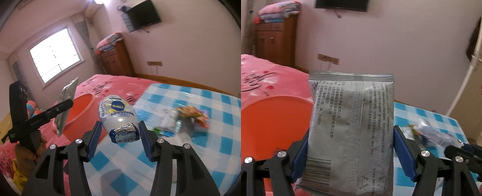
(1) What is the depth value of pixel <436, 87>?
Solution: Approximately 1416 mm
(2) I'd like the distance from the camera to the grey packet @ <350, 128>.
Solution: Approximately 102 mm
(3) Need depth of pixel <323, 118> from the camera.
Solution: Approximately 101 mm
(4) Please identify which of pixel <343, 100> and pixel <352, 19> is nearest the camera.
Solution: Pixel <343, 100>
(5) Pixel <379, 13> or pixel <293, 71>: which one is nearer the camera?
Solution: Pixel <293, 71>
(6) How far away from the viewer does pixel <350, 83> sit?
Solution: Approximately 125 mm
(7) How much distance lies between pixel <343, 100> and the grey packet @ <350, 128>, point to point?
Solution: Approximately 25 mm
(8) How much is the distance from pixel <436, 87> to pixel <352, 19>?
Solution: Approximately 1346 mm
